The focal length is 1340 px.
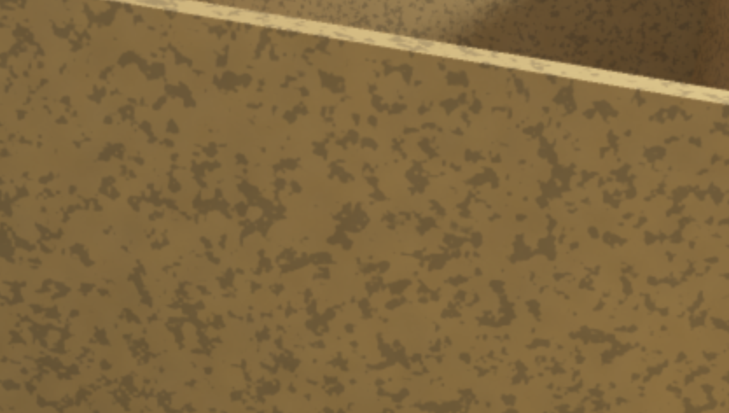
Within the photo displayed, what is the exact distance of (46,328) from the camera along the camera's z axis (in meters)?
0.25

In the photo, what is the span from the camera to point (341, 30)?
0.22m

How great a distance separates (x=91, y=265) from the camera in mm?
241

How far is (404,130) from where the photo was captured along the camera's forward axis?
224mm

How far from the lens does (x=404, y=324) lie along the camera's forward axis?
0.24 meters

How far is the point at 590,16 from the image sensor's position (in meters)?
0.61
